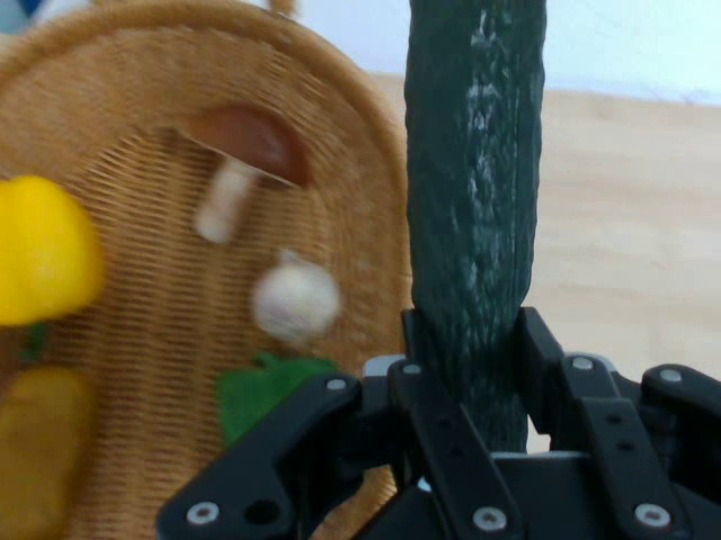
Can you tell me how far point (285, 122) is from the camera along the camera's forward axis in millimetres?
388

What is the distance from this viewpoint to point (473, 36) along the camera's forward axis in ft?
0.534

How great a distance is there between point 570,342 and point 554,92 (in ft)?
0.573

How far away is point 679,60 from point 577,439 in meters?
0.453

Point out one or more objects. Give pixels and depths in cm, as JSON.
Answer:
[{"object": "wicker basket", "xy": [148, 46], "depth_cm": 40.3}, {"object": "green pepper", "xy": [260, 394], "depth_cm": 33.6}, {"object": "brownish-yellow vegetable", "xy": [39, 451], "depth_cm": 33.2}, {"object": "wooden cutting board", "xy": [631, 215], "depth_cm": 45.9}, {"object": "yellow pepper", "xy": [39, 253], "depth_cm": 33.9}, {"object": "garlic bulb", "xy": [295, 297], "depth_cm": 36.9}]

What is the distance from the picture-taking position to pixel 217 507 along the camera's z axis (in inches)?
4.06

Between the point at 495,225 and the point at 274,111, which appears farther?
the point at 274,111

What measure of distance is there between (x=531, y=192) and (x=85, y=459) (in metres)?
0.281

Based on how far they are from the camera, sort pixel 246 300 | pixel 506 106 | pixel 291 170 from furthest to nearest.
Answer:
pixel 246 300 > pixel 291 170 > pixel 506 106

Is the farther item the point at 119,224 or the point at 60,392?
the point at 119,224

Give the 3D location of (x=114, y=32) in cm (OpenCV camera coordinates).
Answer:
(-14.0, -13.5, 38.9)

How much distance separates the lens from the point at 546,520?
10.2cm

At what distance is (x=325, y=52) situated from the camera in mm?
381

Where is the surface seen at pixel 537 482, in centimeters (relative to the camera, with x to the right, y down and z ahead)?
(2.9, 3.5, 11.1)

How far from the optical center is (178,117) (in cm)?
43.3

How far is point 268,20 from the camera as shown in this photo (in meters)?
0.381

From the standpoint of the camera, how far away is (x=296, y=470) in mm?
123

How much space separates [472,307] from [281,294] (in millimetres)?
206
